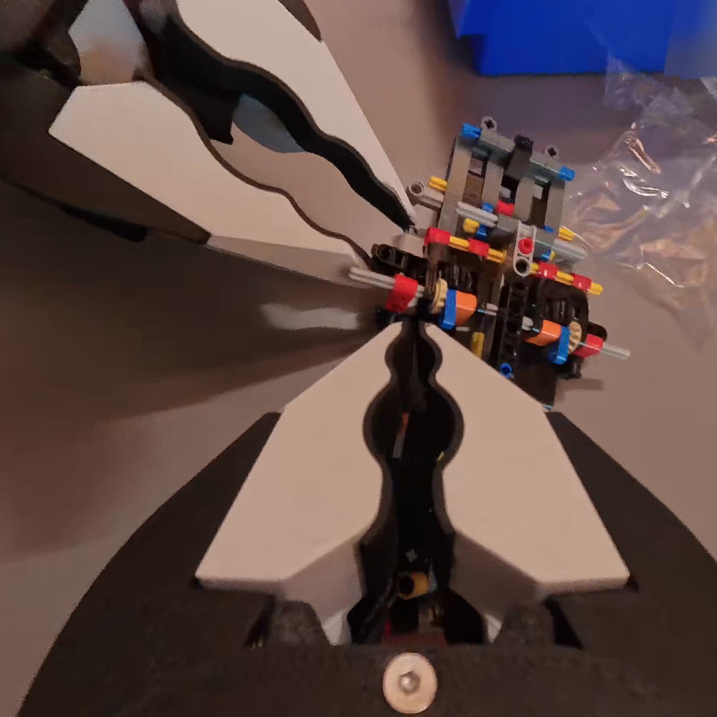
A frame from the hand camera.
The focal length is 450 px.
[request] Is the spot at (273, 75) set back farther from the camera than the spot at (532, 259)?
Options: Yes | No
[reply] No
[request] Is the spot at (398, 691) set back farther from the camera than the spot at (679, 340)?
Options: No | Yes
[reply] No
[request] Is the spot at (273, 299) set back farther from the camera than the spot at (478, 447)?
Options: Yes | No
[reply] Yes
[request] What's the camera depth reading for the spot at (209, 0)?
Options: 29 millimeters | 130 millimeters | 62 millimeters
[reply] 130 millimeters
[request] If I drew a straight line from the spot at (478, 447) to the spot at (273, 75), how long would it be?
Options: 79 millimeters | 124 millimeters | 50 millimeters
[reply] 124 millimeters
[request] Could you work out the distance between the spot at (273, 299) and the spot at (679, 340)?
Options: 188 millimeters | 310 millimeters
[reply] 188 millimeters
